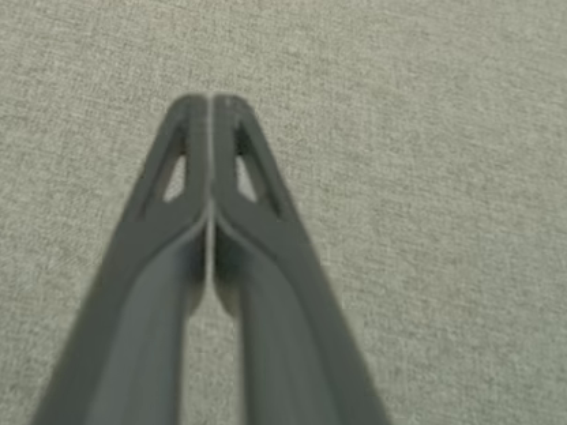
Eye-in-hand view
**Question:** What is the depth value of the surface at column 552, row 83 in m? Format: JSON
**Answer:** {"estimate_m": 0.266}

**Question:** Taking depth into account, what's the distance between the surface at column 466, row 145 and the surface at column 552, row 83 in m? Format: JSON
**Answer:** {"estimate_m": 0.061}

**Question:** Please report the distance between the lens and the surface at column 461, row 395. Answer in m. Format: JSON
**Answer:** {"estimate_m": 0.189}

**Question:** Distance of the surface at column 116, row 375 from the lens in m? Format: JSON
**Answer:** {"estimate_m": 0.064}

